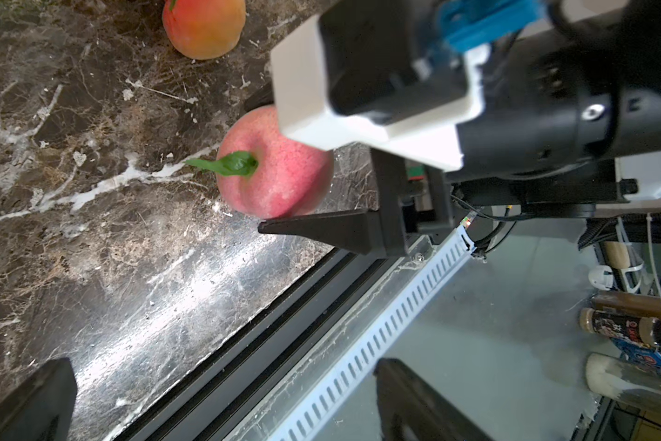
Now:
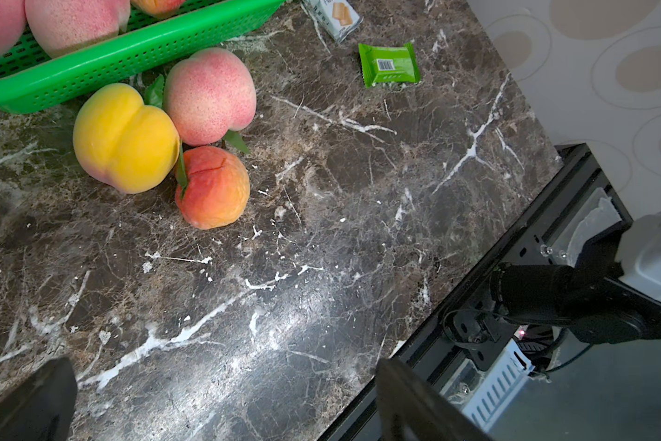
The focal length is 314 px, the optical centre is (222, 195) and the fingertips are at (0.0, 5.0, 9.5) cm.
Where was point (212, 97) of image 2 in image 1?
out of view
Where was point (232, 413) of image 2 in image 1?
[211, 254]
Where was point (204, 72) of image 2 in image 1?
out of view
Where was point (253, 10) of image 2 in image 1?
out of view
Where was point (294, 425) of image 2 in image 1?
[269, 271]
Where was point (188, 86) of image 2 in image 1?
out of view
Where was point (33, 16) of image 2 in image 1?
out of view
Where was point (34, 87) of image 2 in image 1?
out of view
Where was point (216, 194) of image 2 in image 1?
out of view
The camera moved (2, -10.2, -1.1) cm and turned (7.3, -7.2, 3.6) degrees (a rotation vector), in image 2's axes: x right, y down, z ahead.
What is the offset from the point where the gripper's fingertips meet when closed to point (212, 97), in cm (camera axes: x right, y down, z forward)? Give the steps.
In image 1: out of view, so can't triangulate
Estimated depth: about 25.6 cm
Right of the camera: about -0.8 cm
Down from the camera: about -7.5 cm
From the fingertips = (right, down, depth) - fingertips = (-0.8, -7.5, 25.6) - (0.0, 5.0, 9.5) = (-0.8, -12.5, 16.1) cm
Between the fingers? no
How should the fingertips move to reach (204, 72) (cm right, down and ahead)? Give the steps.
In image 1: out of view, so can't triangulate
Estimated depth: about 25.6 cm
Right of the camera: about -1.5 cm
Down from the camera: about -9.4 cm
From the fingertips = (right, down, depth) - fingertips = (-1.5, -9.4, 25.6) - (0.0, 5.0, 9.5) = (-1.5, -14.4, 16.1) cm
Between the fingers? no
